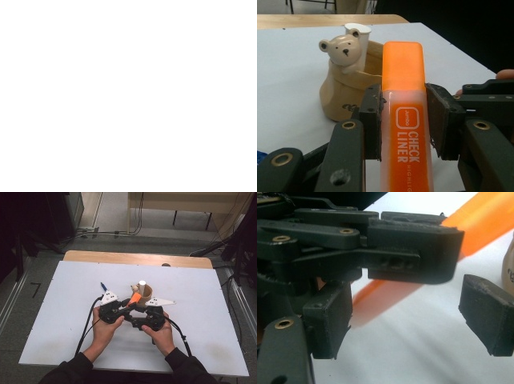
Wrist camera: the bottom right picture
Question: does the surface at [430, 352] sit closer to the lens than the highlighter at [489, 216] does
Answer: no

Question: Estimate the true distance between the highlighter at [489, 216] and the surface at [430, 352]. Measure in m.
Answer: approx. 0.129 m

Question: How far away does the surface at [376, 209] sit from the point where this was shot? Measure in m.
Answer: approx. 0.421 m

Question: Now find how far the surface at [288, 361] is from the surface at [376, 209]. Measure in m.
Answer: approx. 0.421 m

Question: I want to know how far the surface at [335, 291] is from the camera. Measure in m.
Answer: approx. 0.084 m

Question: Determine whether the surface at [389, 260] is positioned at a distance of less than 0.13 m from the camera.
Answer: yes

